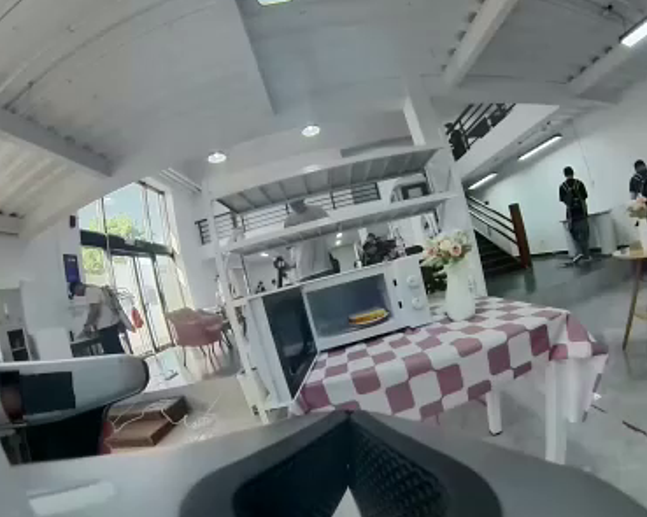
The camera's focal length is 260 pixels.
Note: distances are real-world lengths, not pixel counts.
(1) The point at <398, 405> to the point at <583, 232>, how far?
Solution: Close to 4.80 meters.
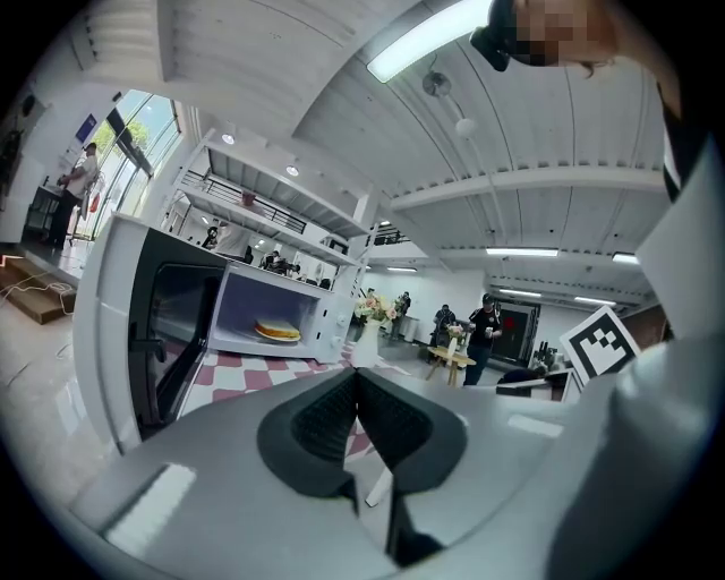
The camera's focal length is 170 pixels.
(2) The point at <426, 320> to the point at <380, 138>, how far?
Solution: Close to 4.23 meters.
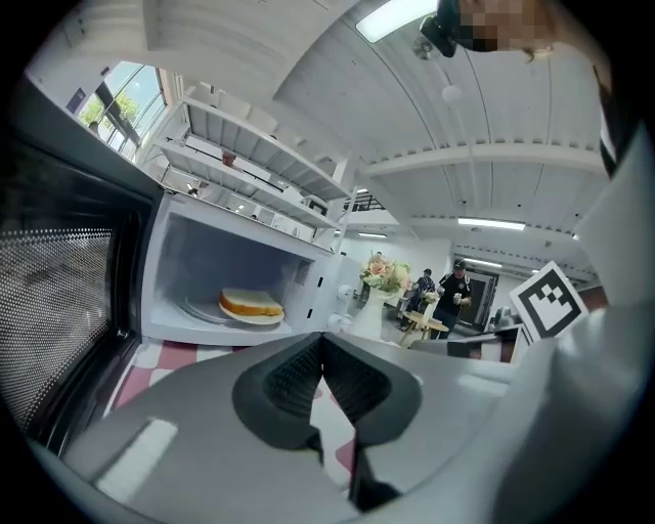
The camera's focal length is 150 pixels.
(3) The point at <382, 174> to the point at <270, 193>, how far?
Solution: Close to 2.19 meters.
